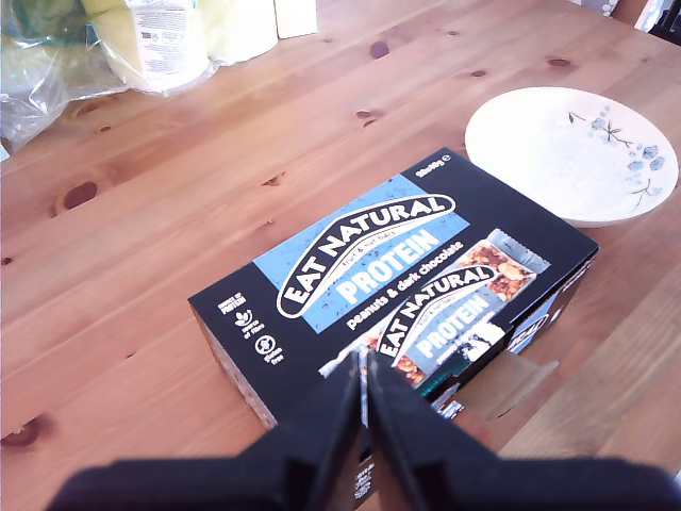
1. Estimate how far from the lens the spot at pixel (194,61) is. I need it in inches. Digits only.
22.5
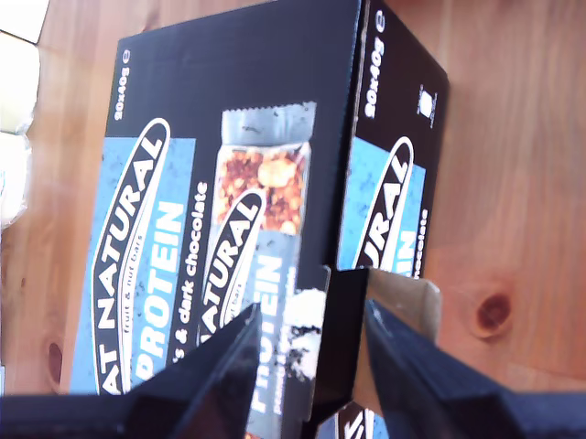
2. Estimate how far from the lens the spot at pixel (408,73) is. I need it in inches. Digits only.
6.2
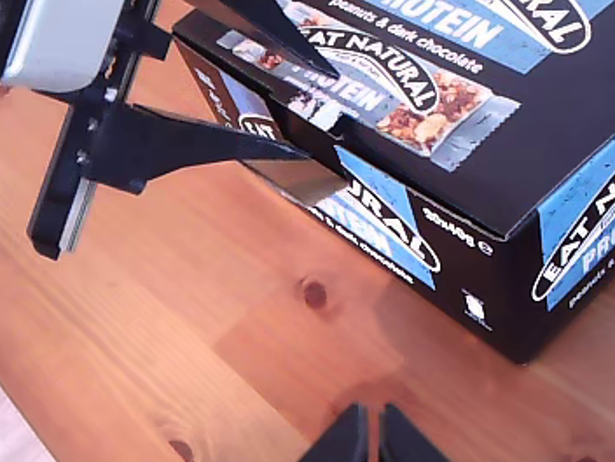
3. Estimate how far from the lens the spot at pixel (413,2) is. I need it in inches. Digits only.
14.5
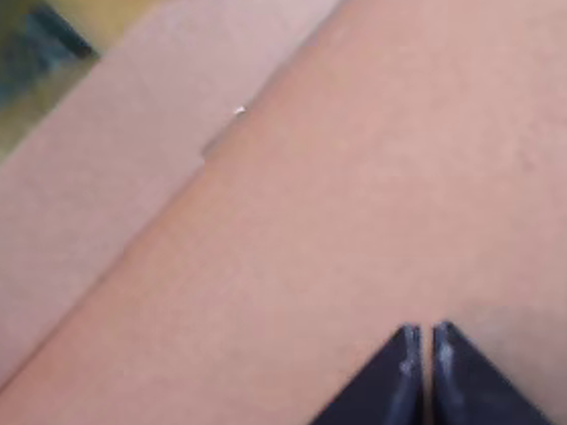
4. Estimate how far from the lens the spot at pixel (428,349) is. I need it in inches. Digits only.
5.0
